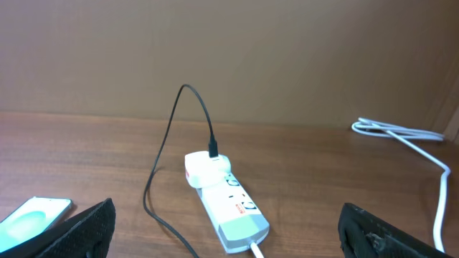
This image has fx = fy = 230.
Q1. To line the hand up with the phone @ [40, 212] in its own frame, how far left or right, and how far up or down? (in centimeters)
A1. Left by 25.9 cm, then down by 16.7 cm

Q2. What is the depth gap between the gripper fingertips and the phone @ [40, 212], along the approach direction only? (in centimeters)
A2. 16.8 cm

